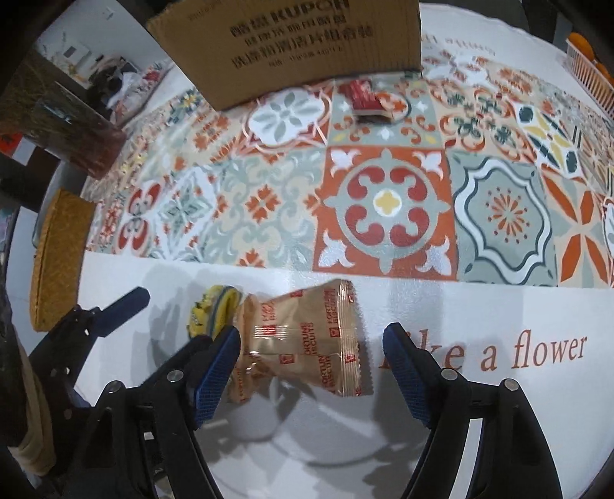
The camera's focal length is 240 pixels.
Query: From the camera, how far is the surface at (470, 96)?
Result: 14.6 centimetres.
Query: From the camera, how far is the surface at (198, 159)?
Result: 21.6 centimetres.
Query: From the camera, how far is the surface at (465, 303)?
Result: 12.1 centimetres.
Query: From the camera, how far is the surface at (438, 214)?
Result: 13.7 centimetres.
